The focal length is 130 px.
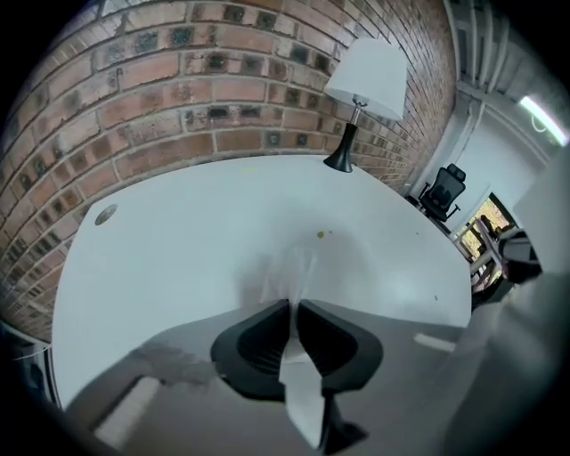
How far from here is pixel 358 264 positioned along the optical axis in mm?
152

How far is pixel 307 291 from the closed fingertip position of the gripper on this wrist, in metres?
0.02

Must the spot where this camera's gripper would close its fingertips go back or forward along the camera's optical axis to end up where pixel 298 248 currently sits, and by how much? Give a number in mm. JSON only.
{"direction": "forward", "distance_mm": 44}

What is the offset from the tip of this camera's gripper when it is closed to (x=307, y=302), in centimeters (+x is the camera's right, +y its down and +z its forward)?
(0.6, 0.1, -1.0)

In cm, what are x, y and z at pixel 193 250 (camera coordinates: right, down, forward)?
(-10.4, 1.8, 12.9)

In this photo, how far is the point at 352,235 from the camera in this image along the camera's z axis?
0.18 meters

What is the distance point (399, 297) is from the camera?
0.13 metres

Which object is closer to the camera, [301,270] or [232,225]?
[301,270]

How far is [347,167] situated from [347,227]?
0.888 feet

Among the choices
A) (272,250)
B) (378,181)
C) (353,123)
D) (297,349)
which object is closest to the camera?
(297,349)

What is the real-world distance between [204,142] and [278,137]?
0.19 metres

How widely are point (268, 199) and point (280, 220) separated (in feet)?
0.17

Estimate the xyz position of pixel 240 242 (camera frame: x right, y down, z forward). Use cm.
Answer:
(-5.6, 1.0, 14.6)

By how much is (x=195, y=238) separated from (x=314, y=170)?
306 millimetres

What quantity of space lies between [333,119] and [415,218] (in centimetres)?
39.8

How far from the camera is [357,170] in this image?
407 millimetres

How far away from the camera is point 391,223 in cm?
22.5

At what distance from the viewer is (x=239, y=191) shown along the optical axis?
8.40 inches

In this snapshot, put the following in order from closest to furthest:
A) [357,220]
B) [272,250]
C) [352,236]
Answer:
1. [272,250]
2. [352,236]
3. [357,220]

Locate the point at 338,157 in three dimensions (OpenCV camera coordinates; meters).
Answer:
(0.146, -0.227, 0.355)

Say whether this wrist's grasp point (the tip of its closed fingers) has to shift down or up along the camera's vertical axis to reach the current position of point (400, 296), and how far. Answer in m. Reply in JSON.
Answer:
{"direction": "down", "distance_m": 0.022}

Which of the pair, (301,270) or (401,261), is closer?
(301,270)

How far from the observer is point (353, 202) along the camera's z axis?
24.9 centimetres

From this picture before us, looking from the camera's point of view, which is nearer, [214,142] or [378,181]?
[214,142]

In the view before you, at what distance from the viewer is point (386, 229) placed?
212 millimetres

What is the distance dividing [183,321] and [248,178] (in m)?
0.24

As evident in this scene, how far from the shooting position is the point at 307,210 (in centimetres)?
20.5
